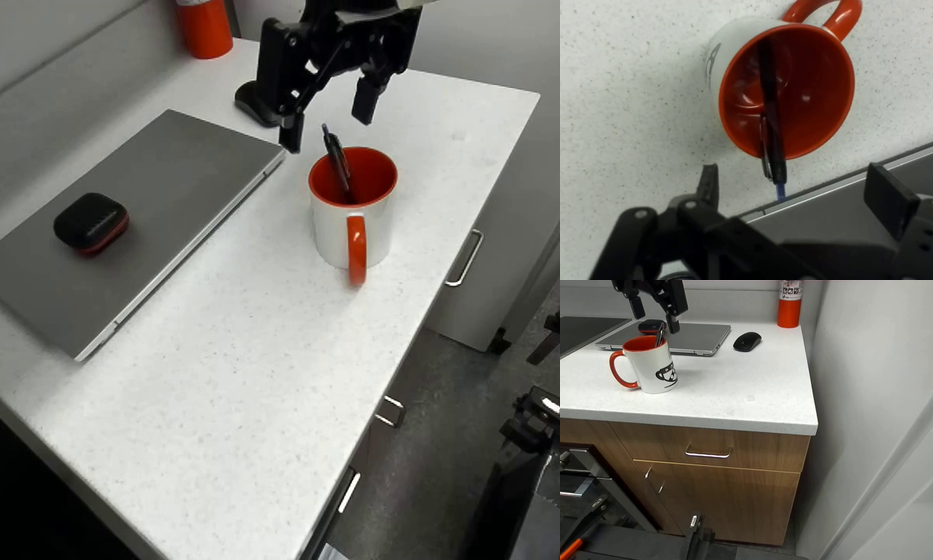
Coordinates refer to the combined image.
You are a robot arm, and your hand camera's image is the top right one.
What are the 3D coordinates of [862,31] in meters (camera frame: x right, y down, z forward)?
(0.106, -0.099, 0.264)

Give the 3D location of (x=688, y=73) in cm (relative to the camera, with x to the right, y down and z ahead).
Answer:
(-5.0, -5.8, 24.7)

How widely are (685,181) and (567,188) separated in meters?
0.111

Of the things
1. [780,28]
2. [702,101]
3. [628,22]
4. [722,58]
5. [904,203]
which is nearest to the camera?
[904,203]

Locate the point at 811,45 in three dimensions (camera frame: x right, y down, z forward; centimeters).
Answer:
(4.4, -6.4, 19.4)

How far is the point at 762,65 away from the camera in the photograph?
0.204m

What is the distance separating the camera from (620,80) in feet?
0.778

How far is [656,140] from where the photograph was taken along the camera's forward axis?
26.6 cm

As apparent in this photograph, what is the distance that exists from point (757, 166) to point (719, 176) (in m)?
0.042

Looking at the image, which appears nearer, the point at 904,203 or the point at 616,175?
the point at 904,203

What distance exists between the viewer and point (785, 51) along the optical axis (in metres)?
0.240

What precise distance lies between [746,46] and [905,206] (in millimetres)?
107

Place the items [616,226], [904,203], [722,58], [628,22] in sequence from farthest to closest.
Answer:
[628,22], [722,58], [904,203], [616,226]

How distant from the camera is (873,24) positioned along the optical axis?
264mm

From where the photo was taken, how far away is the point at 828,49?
0.174m

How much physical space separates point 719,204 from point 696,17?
0.625 ft

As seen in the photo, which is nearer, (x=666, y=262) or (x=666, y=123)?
(x=666, y=262)

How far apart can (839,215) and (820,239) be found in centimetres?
3.8

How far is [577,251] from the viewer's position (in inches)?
11.75

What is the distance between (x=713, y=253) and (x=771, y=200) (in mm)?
239

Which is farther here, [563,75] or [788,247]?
[563,75]

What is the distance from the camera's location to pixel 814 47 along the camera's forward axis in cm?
19.2

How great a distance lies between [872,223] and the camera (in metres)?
0.348
